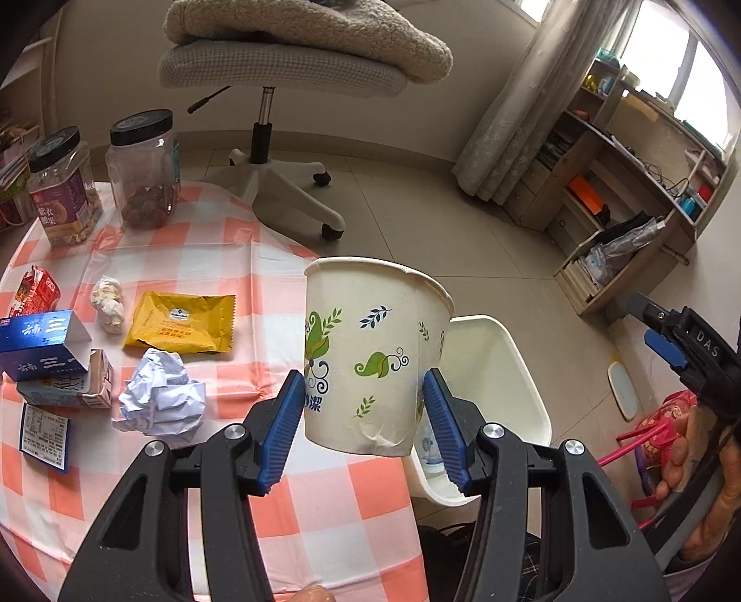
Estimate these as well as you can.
Operator: Suppose the frame were flipped horizontally; would the paper cup seen at <376, 318> then be rightward of the yellow packet seen at <168, 320>?
Robot: no
Operator: Which direction, left or right, would a camera pan that heads away from the yellow packet seen at <168, 320>?
Robot: right
Operator: Pulled directly away from the camera, would the paper cup seen at <376, 318> lead the way ahead of the yellow packet seen at <168, 320>?
Robot: no
